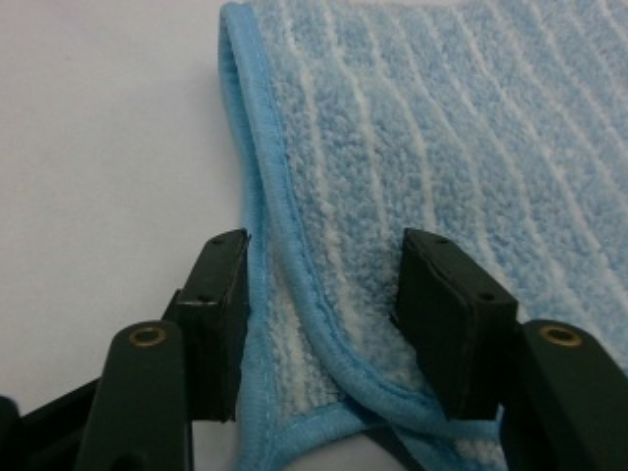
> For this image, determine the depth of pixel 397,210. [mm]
105 mm.
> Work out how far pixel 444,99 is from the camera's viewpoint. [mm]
123 mm.
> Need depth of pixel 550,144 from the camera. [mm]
122 mm.
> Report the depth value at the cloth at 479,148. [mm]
115 mm.
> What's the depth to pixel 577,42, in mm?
147 mm.
